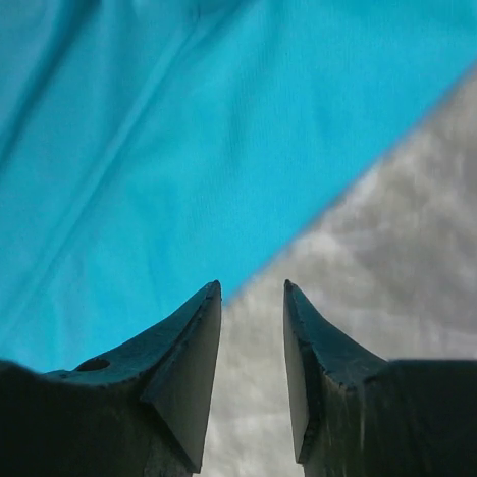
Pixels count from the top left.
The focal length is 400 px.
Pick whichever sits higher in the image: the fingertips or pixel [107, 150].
pixel [107, 150]
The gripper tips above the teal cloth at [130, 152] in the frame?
no
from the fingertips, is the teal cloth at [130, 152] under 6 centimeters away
no
